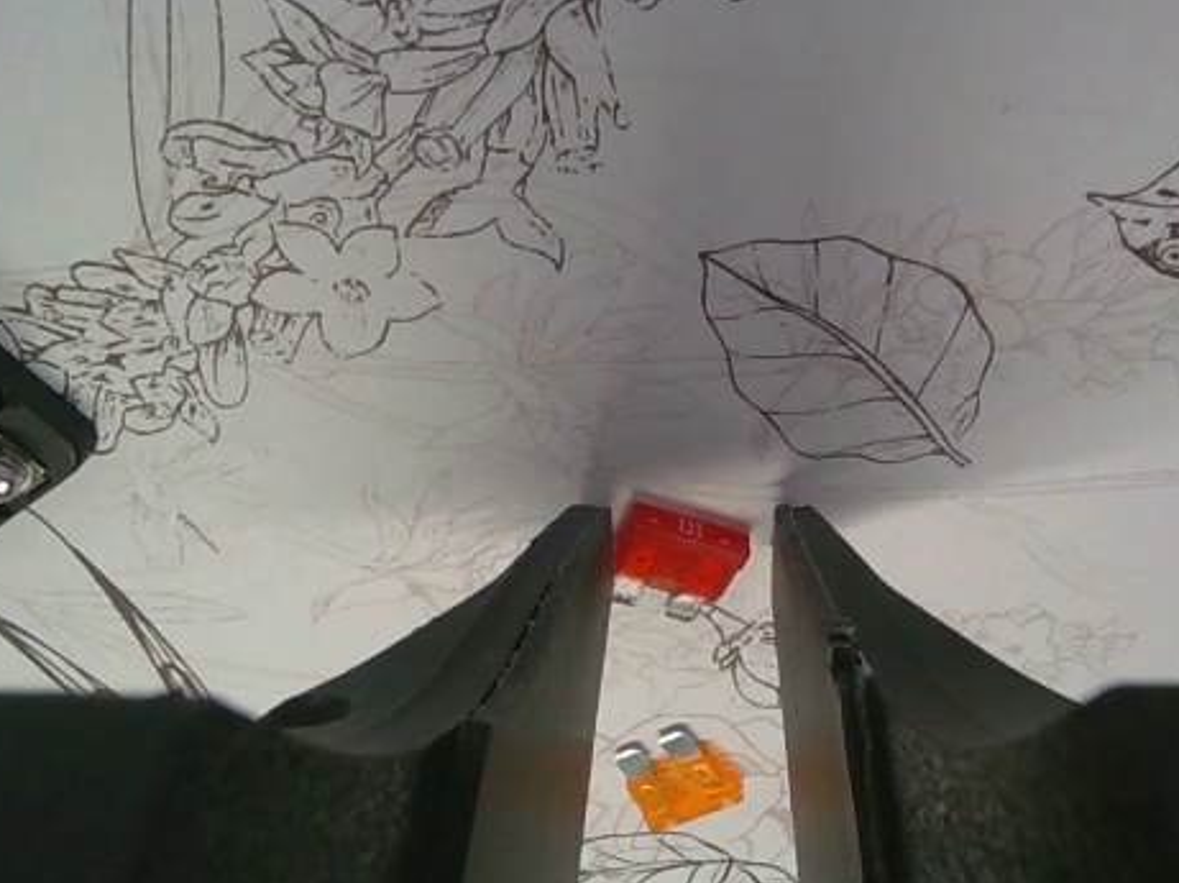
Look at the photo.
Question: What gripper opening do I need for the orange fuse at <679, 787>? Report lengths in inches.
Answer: 0.7in.

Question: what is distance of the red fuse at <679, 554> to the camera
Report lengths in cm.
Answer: 15.0cm.

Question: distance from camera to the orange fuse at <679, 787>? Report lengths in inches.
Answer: 7.1in.

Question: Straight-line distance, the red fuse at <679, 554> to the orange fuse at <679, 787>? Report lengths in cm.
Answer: 5.5cm.

